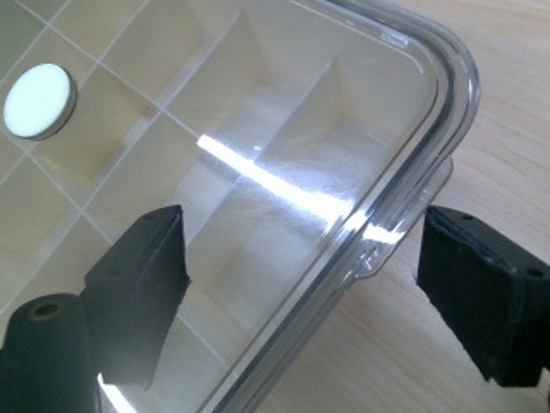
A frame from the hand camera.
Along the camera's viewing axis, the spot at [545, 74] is 18.4 cm out.
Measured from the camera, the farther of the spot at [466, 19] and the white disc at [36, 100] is the spot at [466, 19].
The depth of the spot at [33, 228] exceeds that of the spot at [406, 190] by 10.7 cm.
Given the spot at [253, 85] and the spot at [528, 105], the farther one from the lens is the spot at [253, 85].
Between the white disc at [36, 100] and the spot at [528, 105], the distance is 22.7 cm.
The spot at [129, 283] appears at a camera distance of 6.7 cm.
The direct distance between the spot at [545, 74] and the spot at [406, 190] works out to 13.2 cm.
